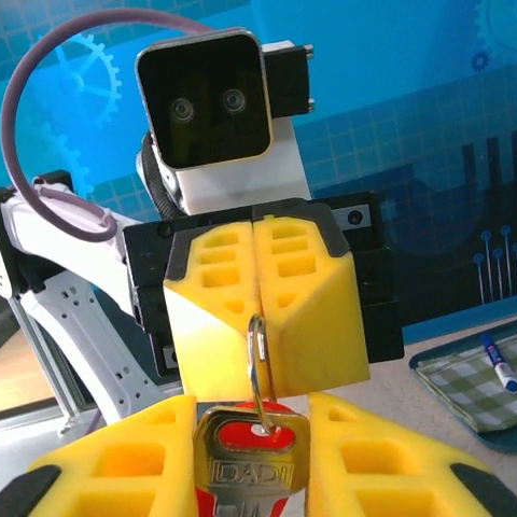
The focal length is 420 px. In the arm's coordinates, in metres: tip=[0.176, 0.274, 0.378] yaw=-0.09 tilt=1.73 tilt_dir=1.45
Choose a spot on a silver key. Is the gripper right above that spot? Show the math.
Silver key: pixel (250, 470)
Where the gripper would land: (252, 419)
Gap right in the picture ≈ -0.001 m
Gap up in the picture ≈ -0.012 m
Picture right, in the arm's axes = (cos(yaw), sin(yaw)) = (cos(-0.09), sin(-0.09)) = (0.996, -0.090)
Picture up, in the arm's axes = (-sin(yaw), cos(yaw)) = (0.090, 0.996)
Move = gap right × picture right + gap up × picture up = -0.001 × (0.996, -0.090) + (-0.012) × (0.090, 0.996) = (-0.002, -0.012) m
Target = tip + move = (0.176, 0.274) + (-0.002, -0.012) = (0.174, 0.262) m
Length of the move = √((-0.002)² + (-0.012)²) = 0.012 m
Lined up (within 0.02 m)? 0.012 < 0.02, so yes
